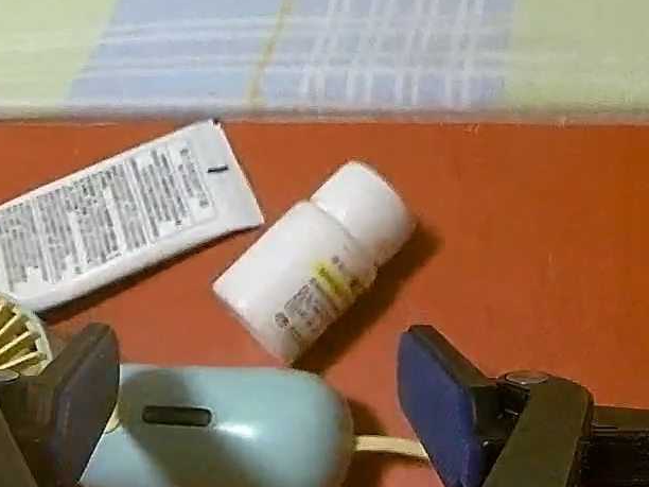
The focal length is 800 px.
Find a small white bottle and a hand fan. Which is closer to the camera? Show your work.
Small white bottle: pixel (314, 255), depth ≈ 18.2 cm
Hand fan: pixel (226, 432), depth ≈ 15.7 cm
Comparison: 15.7 < 18.2
Answer: hand fan
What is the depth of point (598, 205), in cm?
19.0
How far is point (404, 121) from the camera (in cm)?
22.4
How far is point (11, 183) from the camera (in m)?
0.263
